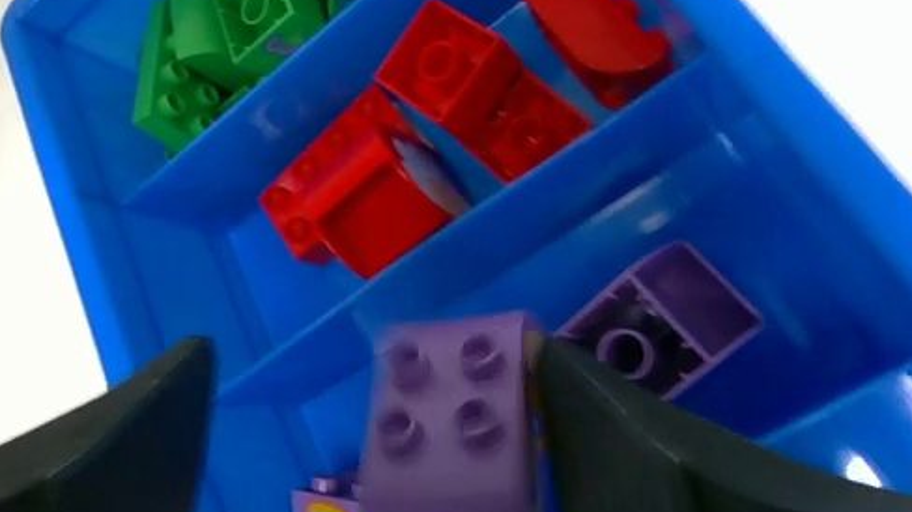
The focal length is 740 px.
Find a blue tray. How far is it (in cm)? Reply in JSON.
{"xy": [733, 161], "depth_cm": 22.0}
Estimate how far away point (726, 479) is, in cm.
7.7
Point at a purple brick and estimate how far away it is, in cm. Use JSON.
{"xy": [451, 484], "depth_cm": 13.8}
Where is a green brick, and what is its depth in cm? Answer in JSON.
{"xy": [268, 6], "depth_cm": 25.6}
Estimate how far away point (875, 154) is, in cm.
14.0
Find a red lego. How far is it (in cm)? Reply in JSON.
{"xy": [591, 27], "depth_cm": 21.9}
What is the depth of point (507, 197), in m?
0.197
